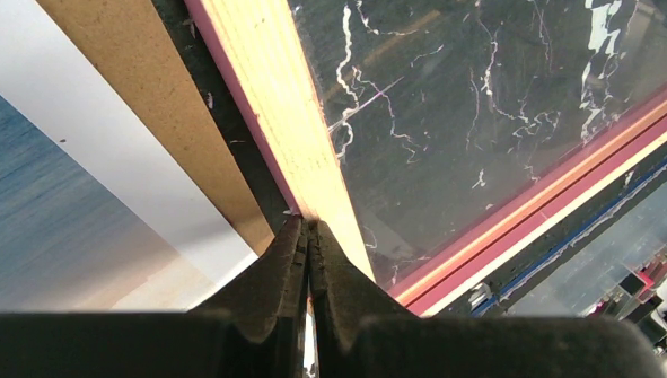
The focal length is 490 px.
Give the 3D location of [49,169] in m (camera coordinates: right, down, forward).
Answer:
(-0.062, -0.004, 0.103)

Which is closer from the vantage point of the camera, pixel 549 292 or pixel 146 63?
pixel 146 63

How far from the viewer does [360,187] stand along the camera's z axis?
18.5cm

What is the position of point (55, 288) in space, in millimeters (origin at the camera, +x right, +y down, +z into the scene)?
(-73, 26, 127)

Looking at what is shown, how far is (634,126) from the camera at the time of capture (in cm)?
30.4

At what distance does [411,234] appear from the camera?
0.236 metres

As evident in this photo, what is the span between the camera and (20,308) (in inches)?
4.90

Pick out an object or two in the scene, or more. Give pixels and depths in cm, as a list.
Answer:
- brown backing board (104, 40): 9.2 cm

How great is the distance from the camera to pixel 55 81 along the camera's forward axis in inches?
3.59

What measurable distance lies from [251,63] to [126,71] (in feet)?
0.088

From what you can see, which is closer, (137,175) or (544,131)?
(137,175)

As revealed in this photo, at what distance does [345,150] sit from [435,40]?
4.5cm

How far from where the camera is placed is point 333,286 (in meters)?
0.091

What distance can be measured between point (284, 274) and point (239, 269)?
0.075 metres

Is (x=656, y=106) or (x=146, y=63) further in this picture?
(x=656, y=106)

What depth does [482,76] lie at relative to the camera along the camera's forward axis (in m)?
0.181

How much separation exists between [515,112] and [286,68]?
0.134 metres

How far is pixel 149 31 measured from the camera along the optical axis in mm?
96
